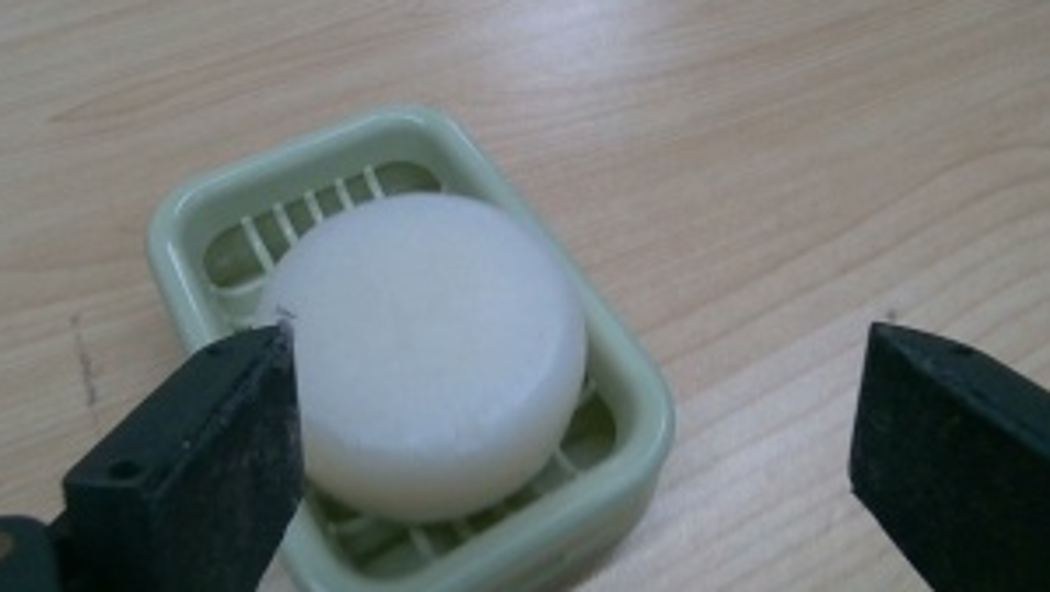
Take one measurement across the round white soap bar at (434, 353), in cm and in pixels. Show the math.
Real size ≈ 6.7 cm
Edge pixels: (386, 199), (482, 507)
Size in the image = sqrt((482 - 386)^2 + (507 - 199)^2) = 323 px
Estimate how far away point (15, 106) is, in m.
0.246
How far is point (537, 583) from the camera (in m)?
0.163
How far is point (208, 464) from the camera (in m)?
0.072
